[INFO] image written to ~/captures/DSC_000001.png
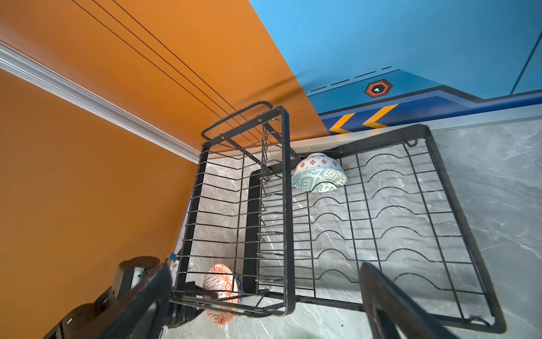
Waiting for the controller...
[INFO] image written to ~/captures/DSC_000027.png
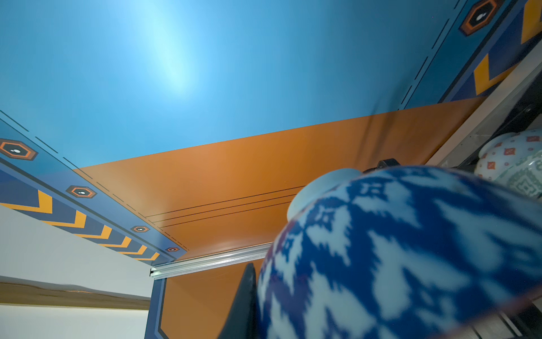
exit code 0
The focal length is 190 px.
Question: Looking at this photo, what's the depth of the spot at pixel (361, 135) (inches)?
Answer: The scene depth at the spot at pixel (361, 135) is 15.3 inches.

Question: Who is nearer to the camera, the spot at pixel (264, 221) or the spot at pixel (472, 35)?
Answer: Comparing the spot at pixel (264, 221) and the spot at pixel (472, 35), the smaller distance from the camera belongs to the spot at pixel (472, 35).

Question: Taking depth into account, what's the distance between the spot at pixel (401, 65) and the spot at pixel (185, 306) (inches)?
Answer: The real-world distance between the spot at pixel (401, 65) and the spot at pixel (185, 306) is approximately 37.4 inches.

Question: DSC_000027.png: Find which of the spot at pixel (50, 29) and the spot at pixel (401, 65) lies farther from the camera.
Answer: In terms of distance to the camera, between the spot at pixel (50, 29) and the spot at pixel (401, 65) the larger belongs to the spot at pixel (401, 65).

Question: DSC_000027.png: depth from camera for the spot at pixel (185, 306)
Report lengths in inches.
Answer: The distance from the camera to the spot at pixel (185, 306) is 29.1 inches.

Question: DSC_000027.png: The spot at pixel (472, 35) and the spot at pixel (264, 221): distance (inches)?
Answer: The Euclidean distance from the spot at pixel (472, 35) to the spot at pixel (264, 221) measures 23.2 inches.

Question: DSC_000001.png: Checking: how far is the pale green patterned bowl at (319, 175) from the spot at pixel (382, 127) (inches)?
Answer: The vector from the pale green patterned bowl at (319, 175) to the spot at pixel (382, 127) has a length of 8.9 inches.

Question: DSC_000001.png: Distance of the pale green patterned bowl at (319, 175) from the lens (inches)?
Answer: The camera's distance to the pale green patterned bowl at (319, 175) comes out to 15.3 inches.

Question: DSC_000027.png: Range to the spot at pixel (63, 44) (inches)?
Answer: The spot at pixel (63, 44) is at a depth of 8.0 inches.

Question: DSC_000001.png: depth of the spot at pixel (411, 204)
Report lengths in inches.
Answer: The estimated depth of the spot at pixel (411, 204) from the camera is 13.8 inches.

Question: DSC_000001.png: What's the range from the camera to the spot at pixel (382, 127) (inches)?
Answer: From where the picture was taken, the spot at pixel (382, 127) is about 18.5 inches away.

